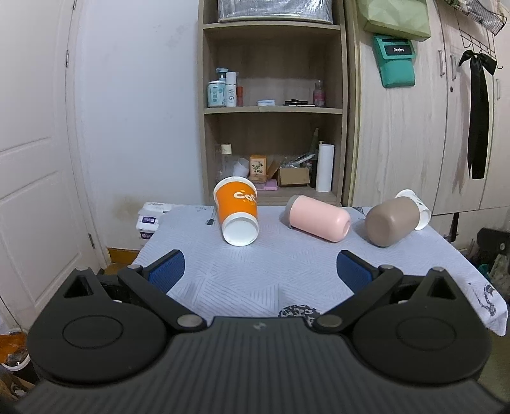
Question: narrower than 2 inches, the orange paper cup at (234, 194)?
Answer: No.

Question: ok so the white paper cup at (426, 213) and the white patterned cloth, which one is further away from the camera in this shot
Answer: The white paper cup.

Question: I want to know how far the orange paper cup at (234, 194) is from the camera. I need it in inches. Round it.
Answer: Roughly 17 inches.

